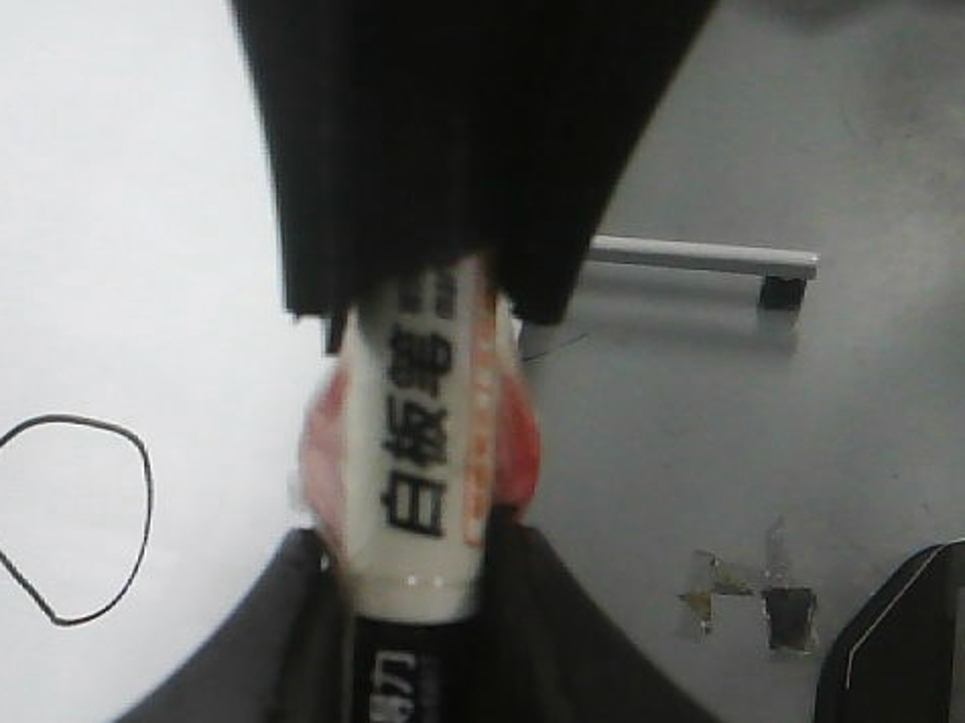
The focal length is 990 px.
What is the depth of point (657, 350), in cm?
123.8
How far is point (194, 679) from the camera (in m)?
0.084
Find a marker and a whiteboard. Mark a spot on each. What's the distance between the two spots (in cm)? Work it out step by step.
Marker: pixel (421, 336), depth ~ 10.4 cm
Whiteboard: pixel (19, 208), depth ~ 35.2 cm
Offset in the image plane ~ 15.0 cm
Depth offset = 35.2 - 10.4 = 24.8 cm
Total distance = sqrt(offset in the image plane**2 + depth offset**2) = sqrt(15.0**2 + 24.8**2) = 29.0 cm
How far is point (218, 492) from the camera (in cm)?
38.7
